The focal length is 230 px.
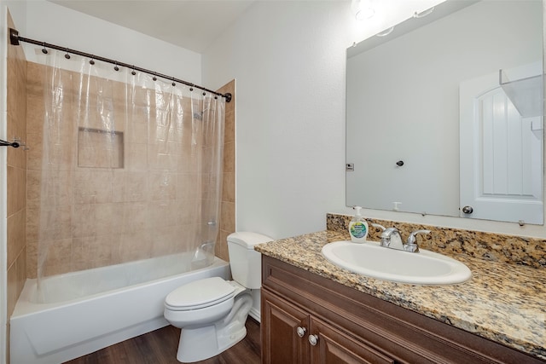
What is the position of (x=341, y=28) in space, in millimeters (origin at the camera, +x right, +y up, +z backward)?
(392, 876, -1336)

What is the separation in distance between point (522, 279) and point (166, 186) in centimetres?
226

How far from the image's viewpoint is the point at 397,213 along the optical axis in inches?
44.4

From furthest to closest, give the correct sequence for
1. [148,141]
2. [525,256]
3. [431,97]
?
[148,141] > [431,97] > [525,256]

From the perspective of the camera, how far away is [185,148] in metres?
2.19

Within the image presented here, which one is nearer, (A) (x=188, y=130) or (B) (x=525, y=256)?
(B) (x=525, y=256)

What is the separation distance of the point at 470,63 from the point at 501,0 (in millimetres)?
221

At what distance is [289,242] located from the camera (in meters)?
1.13

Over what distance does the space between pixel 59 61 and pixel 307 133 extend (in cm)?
179

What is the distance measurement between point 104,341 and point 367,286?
75.7 inches

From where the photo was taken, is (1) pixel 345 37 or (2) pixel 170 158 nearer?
(1) pixel 345 37

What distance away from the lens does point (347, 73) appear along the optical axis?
4.29ft

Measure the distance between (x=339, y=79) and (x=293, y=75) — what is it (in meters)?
0.39

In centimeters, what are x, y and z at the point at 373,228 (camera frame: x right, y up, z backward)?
(50, -23, -117)

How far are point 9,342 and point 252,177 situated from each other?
1.74 meters

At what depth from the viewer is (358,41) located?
49.5 inches

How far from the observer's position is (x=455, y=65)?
0.96m

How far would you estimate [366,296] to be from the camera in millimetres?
690

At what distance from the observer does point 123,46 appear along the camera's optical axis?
2.26 m

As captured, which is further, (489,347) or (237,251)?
(237,251)

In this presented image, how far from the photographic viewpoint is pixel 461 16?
0.95 metres

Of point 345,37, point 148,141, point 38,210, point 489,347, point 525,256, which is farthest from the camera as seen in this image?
point 148,141

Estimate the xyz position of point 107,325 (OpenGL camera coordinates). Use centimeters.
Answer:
(-111, -96, -157)
